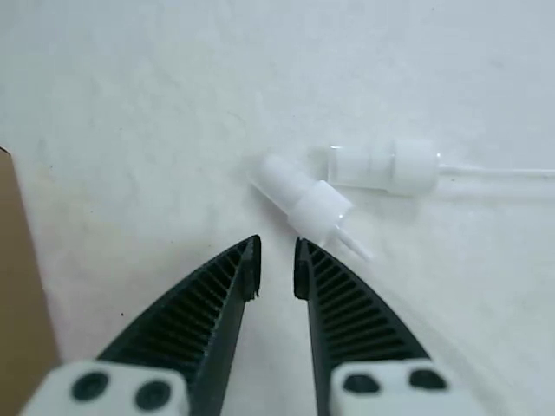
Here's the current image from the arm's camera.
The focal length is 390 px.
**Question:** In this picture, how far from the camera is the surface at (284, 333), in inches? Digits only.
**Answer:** 6.2

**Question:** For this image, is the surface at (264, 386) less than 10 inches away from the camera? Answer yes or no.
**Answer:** yes

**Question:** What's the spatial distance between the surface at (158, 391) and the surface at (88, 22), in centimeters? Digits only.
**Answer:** 21.0

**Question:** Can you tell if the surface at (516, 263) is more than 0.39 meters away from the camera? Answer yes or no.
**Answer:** no

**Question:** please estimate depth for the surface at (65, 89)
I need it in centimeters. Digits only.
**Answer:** 20.1

